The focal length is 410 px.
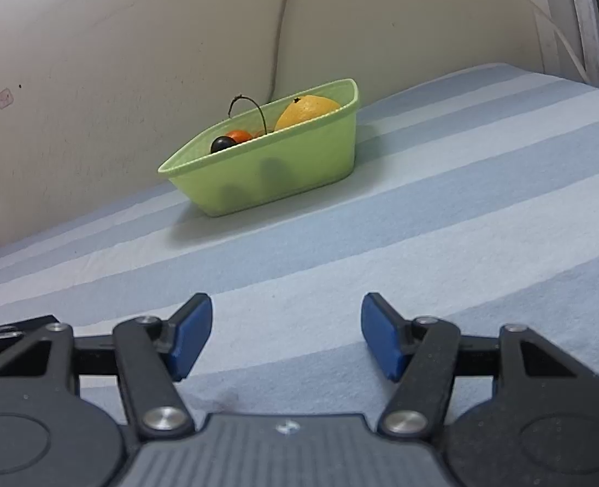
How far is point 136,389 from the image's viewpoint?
6.6cm

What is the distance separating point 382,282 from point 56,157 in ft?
1.696

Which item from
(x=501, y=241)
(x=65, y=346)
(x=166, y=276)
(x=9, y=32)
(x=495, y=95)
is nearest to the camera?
(x=65, y=346)

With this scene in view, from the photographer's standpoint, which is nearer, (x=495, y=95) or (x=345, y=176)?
(x=345, y=176)

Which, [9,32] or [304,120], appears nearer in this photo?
[304,120]

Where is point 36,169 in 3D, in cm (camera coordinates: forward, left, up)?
(50.7, 39.1, 10.2)

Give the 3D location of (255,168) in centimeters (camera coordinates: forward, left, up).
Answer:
(28.7, 3.2, 5.3)

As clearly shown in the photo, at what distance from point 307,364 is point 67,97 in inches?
19.46

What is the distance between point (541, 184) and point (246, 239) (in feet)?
0.622

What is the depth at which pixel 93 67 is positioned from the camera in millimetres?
438

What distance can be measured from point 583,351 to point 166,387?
13.0 cm

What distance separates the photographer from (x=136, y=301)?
25.2cm

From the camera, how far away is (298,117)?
0.292 metres

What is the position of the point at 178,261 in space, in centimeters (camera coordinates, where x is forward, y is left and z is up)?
(28.0, 8.5, -1.4)

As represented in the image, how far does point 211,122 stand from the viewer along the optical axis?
486 mm

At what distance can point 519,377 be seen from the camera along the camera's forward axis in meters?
0.067

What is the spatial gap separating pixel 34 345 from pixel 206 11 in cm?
45.1

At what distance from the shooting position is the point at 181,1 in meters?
0.404

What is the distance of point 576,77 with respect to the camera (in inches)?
16.29

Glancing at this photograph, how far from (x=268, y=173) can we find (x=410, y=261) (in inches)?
5.47

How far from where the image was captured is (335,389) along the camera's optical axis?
0.146 m

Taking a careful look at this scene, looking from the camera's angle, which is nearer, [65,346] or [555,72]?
[65,346]

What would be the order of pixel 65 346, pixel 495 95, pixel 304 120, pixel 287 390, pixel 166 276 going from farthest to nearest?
pixel 495 95, pixel 304 120, pixel 166 276, pixel 287 390, pixel 65 346
